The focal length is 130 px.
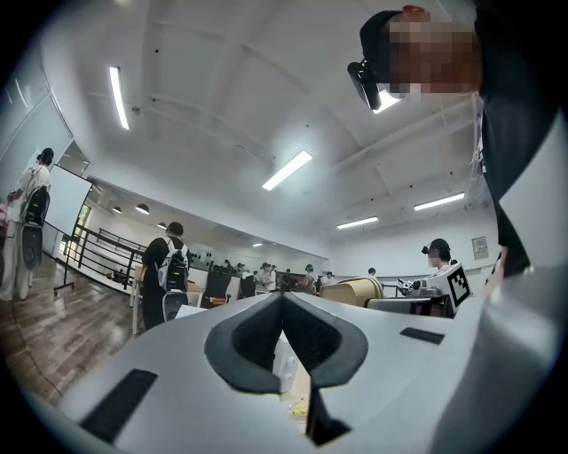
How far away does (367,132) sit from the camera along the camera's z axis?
192.1 centimetres

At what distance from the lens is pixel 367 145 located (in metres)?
2.152

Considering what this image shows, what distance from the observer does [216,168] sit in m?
3.359

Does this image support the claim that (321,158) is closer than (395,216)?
Yes

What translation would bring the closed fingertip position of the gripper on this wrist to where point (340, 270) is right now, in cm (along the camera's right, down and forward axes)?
(233.7, 170.4, 489.2)

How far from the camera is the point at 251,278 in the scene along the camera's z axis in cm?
284.3

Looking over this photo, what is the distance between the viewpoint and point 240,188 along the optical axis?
374.3 cm

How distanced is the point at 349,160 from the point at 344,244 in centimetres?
366.3

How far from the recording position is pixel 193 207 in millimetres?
2873

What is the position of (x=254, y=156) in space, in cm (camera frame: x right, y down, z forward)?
(-66.1, -169.6, 295.0)

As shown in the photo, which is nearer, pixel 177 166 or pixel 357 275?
pixel 177 166

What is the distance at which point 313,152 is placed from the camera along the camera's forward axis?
8.642 feet

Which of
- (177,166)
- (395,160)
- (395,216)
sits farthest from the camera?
(395,216)

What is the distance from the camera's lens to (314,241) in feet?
17.044

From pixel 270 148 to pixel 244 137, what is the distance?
609 mm

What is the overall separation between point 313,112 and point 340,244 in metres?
4.816

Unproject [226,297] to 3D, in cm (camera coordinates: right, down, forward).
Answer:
(-112.5, 143.5, 244.2)

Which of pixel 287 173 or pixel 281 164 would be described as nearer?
pixel 287 173

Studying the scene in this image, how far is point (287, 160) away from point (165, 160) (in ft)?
10.175

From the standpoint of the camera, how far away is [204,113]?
6.560ft

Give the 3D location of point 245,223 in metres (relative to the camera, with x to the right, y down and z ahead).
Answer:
(-1.013, -0.095, 3.636)

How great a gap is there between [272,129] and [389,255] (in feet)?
16.887

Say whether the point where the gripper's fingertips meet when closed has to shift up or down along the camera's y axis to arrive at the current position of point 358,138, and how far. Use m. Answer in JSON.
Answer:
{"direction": "up", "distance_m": 1.754}

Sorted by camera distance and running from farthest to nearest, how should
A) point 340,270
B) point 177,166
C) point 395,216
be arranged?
point 340,270 → point 395,216 → point 177,166

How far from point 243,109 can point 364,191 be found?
3.453 meters

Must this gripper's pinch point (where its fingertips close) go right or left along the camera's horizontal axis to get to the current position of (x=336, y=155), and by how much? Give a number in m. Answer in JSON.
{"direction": "right", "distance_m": 1.171}

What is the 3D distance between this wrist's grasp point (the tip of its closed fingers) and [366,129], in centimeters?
297.5
